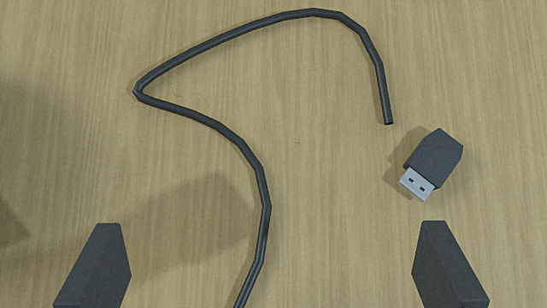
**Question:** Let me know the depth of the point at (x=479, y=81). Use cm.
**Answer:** 21.4 cm

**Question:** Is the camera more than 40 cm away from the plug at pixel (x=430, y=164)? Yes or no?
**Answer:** No

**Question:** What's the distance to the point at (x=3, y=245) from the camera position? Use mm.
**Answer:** 179 mm

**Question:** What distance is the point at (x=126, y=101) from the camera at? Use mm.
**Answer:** 198 mm

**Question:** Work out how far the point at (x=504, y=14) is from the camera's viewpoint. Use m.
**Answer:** 0.224 m

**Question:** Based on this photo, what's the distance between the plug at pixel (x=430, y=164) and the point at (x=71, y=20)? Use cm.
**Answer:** 17.9 cm

